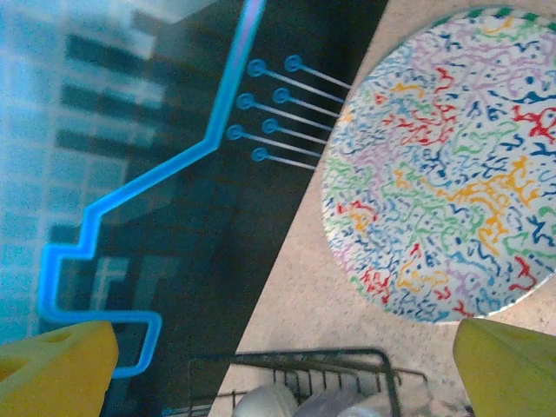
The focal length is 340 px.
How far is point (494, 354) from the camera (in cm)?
7.7
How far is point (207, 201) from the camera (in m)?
0.42
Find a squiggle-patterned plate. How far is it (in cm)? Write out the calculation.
Location: (439, 184)
Endpoints: (439, 23), (439, 321)
Size in the image = 321 − 23 = 298 px
Physical size ≈ 25.5 cm
Distance = focal length × physical size ÷ size in the image = 340 × 25.5 ÷ 298 = 29.1 cm
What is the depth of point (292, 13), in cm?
35.0
